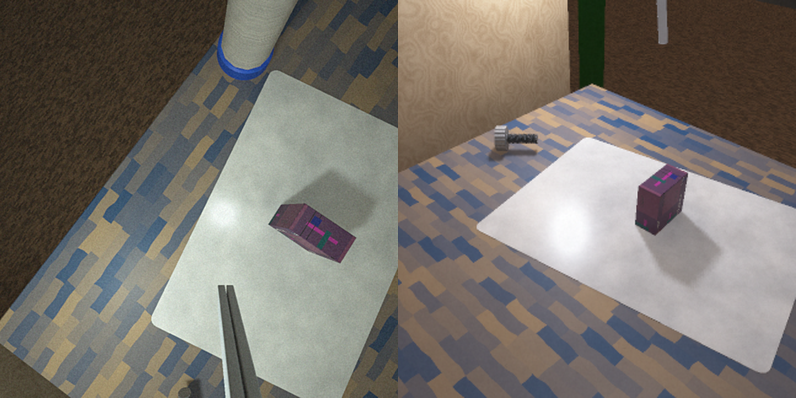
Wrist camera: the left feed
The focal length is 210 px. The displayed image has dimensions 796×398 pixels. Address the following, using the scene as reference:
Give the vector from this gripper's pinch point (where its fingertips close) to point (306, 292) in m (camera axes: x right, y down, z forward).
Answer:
(0.158, 0.098, 0.229)

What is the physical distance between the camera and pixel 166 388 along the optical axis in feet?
1.091

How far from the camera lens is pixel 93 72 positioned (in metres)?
1.305

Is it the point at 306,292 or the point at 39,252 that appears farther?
the point at 39,252

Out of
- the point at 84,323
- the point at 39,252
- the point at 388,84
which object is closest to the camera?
the point at 84,323

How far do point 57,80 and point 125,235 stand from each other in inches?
56.70

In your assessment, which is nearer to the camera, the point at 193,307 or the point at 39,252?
the point at 193,307

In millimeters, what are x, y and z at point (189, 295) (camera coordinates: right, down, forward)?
(-15, 153, 339)

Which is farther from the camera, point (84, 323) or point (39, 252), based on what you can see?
point (39, 252)

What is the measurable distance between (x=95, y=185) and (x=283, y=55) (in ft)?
3.941

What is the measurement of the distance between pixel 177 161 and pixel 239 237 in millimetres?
160

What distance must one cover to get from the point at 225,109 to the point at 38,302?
43.1 centimetres

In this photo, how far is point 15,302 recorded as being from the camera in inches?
13.20

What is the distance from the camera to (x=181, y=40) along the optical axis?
1.323 metres

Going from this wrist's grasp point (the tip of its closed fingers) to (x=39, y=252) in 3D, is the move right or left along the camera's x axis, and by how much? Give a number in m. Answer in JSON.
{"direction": "left", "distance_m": 0.948}

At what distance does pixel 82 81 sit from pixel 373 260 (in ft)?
5.260

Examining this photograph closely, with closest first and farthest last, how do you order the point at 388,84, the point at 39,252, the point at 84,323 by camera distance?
the point at 84,323, the point at 388,84, the point at 39,252

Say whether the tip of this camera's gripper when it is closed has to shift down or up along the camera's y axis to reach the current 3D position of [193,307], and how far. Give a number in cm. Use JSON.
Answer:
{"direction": "down", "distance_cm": 12.0}

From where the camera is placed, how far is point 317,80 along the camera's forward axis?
14.13 inches

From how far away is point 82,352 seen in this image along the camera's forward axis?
0.333 metres

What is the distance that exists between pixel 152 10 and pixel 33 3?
732 millimetres

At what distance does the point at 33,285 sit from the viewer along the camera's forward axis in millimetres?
337

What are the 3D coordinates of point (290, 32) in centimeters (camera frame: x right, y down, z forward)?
(15.6, -28.2, 36.2)

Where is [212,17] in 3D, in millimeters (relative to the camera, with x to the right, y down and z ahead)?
(86, -1127, 1333)

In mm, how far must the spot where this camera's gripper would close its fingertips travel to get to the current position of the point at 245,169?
264

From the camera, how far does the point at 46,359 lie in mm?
332

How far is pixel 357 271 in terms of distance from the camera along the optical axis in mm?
345
